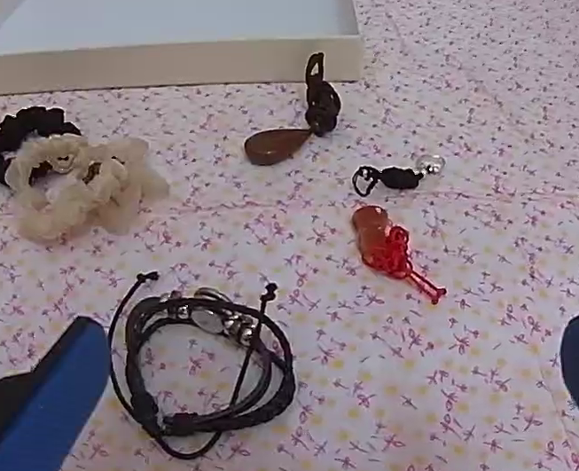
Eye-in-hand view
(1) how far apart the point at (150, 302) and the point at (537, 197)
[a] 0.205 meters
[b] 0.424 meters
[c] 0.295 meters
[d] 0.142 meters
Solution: [a]
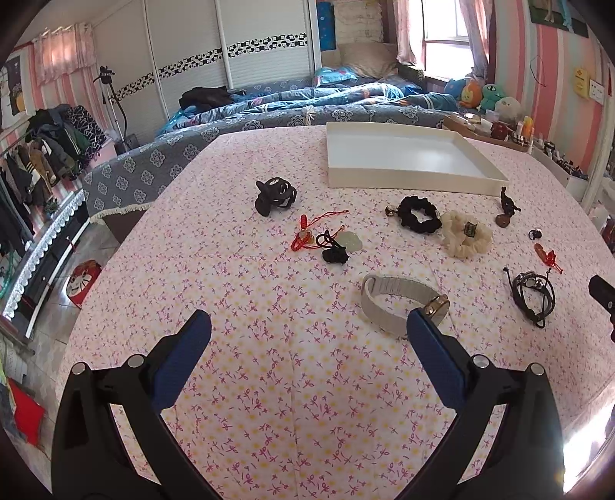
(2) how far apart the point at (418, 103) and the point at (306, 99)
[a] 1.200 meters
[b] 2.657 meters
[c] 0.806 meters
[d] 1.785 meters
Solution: [c]
